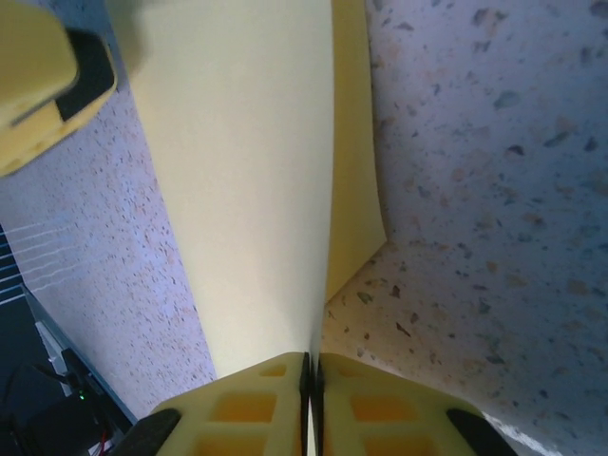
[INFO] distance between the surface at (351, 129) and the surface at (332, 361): 5.0cm
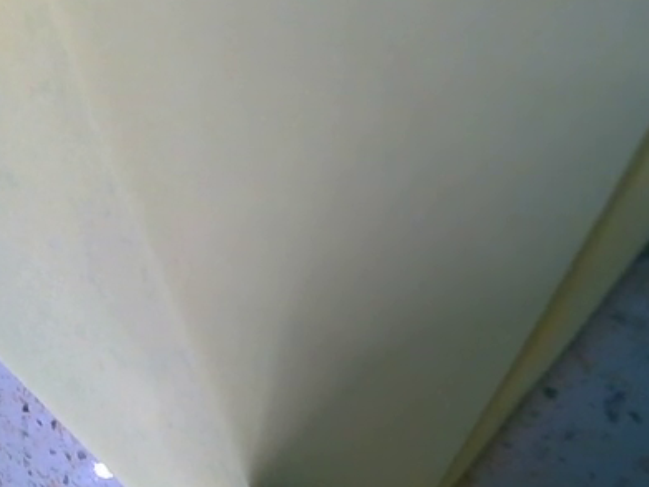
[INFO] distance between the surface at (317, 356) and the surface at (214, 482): 3.3cm
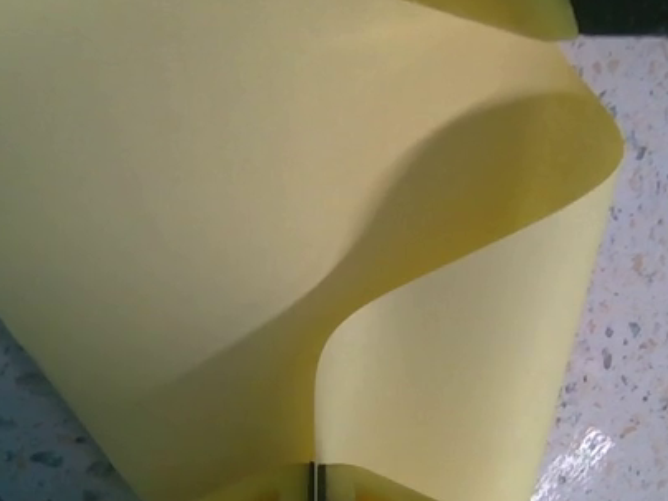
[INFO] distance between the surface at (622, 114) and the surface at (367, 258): 6.4cm
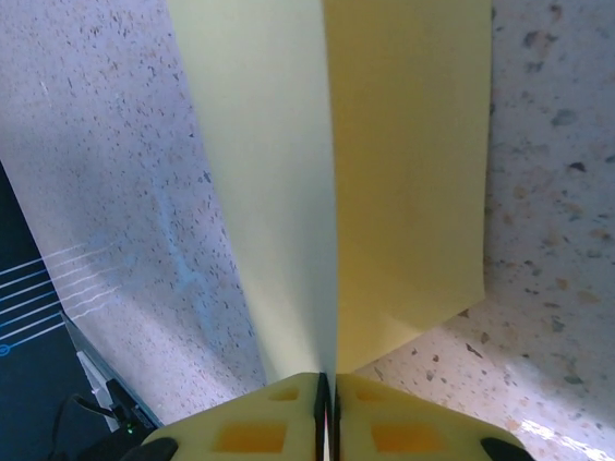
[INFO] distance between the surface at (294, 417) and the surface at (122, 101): 17.4cm
